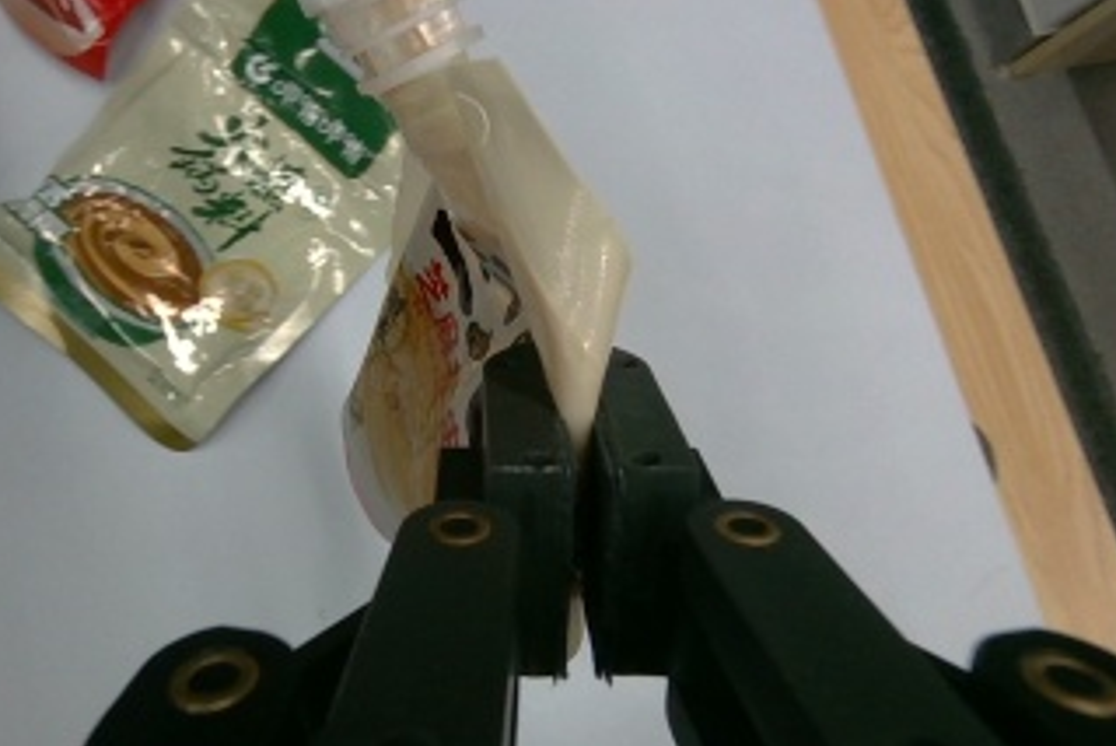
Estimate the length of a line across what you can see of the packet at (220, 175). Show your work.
Real size ~ 15.6 cm
Endpoints: (52, 344), (332, 64)
Size in pixels = sqrt((332 - 52)**2 + (344 - 64)**2) = 396 px
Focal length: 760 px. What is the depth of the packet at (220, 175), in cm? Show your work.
Distance from the camera = focal length * real size / size in pixels = 760 * 15.6 / 396 = 29.9 cm
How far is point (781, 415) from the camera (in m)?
0.355
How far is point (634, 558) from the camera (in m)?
0.078
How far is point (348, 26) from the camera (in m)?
0.088
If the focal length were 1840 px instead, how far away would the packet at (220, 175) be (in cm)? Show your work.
Distance from the camera = focal length * real size / size in pixels = 1840 * 15.6 / 396 = 72.5 cm
